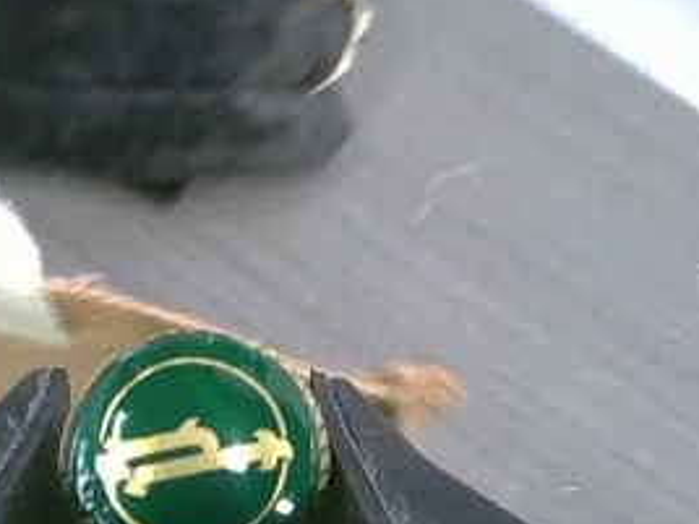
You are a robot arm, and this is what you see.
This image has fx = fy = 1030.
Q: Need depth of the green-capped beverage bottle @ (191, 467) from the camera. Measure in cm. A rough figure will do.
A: Roughly 12 cm
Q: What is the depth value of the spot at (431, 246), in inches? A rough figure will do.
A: Roughly 21 in
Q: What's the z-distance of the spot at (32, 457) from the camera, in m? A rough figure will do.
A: Roughly 0.11 m
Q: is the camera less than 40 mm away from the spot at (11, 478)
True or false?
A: False
